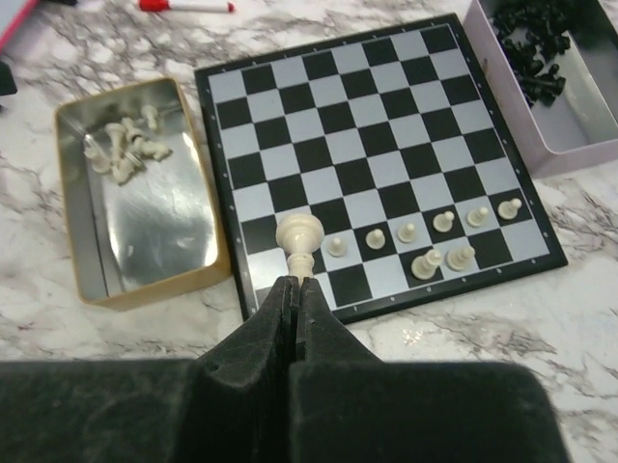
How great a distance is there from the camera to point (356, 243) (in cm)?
36.4

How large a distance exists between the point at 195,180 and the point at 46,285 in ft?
0.536

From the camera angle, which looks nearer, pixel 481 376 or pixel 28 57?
pixel 481 376

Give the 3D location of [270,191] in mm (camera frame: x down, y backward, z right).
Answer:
(-36, -382, -34)

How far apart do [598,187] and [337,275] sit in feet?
0.868

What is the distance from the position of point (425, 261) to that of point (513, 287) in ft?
0.335

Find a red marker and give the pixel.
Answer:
(185, 6)

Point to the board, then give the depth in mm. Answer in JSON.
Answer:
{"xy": [357, 126], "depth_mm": 399}

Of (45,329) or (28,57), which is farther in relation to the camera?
(28,57)

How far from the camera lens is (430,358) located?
1.147 ft

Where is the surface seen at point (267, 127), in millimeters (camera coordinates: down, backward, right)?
(-99, -403, -39)

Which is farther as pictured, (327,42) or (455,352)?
(327,42)

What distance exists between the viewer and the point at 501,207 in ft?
1.198

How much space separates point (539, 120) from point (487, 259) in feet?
0.549

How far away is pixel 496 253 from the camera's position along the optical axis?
0.358 meters

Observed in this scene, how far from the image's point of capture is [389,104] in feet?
1.331

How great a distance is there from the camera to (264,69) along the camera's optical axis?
42.3 cm

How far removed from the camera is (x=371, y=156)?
38.9 cm

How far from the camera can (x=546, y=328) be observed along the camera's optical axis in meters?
0.353

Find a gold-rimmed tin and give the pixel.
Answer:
(146, 281)
